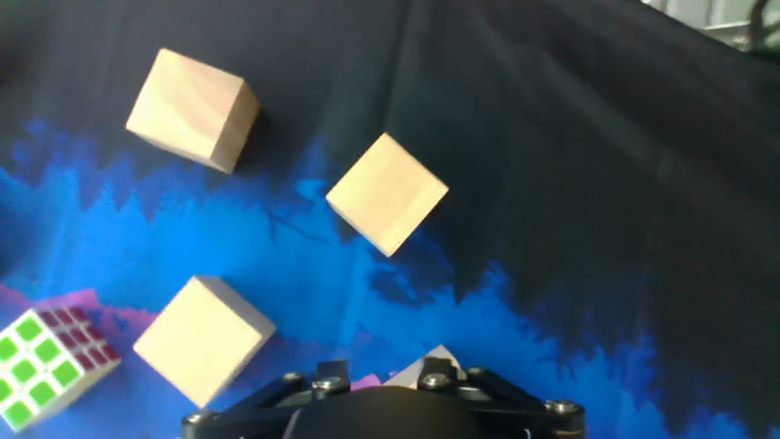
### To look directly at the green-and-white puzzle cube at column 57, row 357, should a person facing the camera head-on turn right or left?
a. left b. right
b.

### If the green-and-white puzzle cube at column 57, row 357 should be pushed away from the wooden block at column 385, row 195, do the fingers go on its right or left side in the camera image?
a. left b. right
b.

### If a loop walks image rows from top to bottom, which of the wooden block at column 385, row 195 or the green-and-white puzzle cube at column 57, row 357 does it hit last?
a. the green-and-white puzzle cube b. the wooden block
a.

